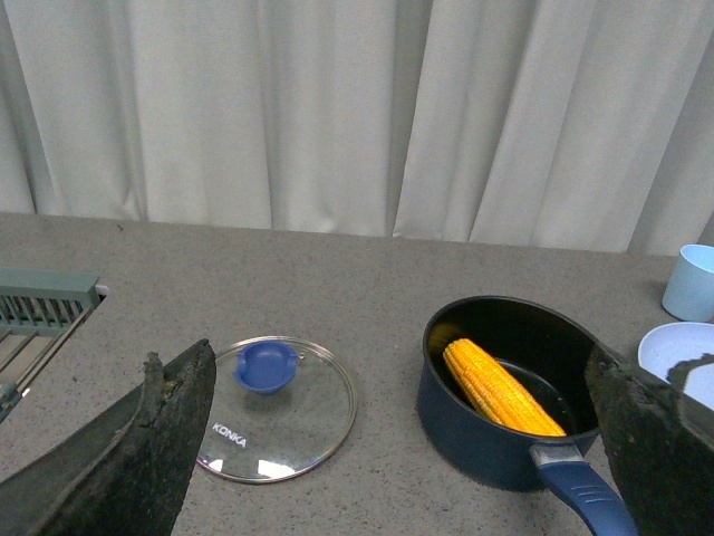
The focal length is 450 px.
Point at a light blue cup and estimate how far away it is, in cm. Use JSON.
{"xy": [687, 300], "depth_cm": 57.4}
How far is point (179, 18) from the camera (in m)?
0.560
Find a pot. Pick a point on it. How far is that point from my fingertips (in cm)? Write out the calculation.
Where the fingertips would meet: pixel (401, 356), depth ≈ 10.2 cm
Pot: pixel (543, 348), depth ≈ 45.1 cm
Forward = object depth − fingertip depth = 45.1 − 10.2 = 34.9 cm
Right of the fingertips ≈ 18.0 cm
Down from the fingertips ≈ 5.6 cm
Total distance = √(forward² + right² + down²) = √(34.9² + 18.0² + 5.6²) = 39.7 cm
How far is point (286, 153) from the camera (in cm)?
66.1
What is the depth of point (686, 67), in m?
0.575
